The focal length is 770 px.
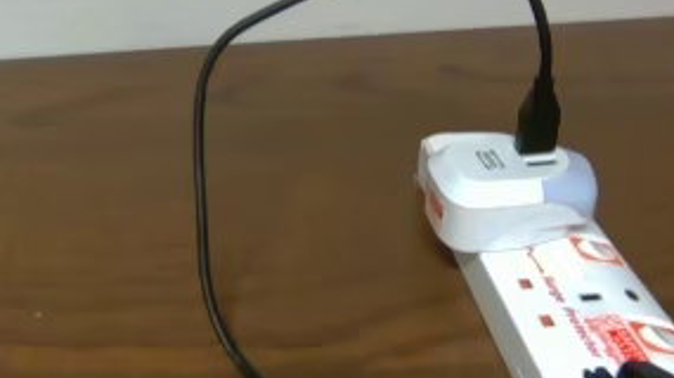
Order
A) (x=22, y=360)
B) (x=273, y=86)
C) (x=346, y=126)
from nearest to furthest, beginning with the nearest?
(x=22, y=360) < (x=346, y=126) < (x=273, y=86)

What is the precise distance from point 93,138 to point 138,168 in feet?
0.177

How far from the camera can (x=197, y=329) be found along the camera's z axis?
0.339 m

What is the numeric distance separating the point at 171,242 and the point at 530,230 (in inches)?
6.80

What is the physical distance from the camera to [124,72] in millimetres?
566

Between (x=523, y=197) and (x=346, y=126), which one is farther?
(x=346, y=126)

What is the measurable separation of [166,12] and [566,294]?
0.392 meters

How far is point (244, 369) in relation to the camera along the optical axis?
1.044 ft

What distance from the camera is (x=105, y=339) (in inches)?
13.10

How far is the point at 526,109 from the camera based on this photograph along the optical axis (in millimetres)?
352

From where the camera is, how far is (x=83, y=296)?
35.5 cm

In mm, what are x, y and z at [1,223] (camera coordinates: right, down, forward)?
(-186, 20, 403)

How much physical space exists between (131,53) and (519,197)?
368mm

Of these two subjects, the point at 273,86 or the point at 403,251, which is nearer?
the point at 403,251

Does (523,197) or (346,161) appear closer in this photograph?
(523,197)

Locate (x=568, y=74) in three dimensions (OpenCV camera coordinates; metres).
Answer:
(0.152, -0.078, 0.548)

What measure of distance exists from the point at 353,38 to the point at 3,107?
272 mm

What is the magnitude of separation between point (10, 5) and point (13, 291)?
30.1 cm

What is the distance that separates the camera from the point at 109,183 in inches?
17.17

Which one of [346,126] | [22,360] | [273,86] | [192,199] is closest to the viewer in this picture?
[22,360]

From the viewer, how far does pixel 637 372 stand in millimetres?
99

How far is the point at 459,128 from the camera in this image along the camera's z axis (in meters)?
0.488

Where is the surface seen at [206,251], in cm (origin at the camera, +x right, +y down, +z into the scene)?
(-6.5, 3.1, 37.8)
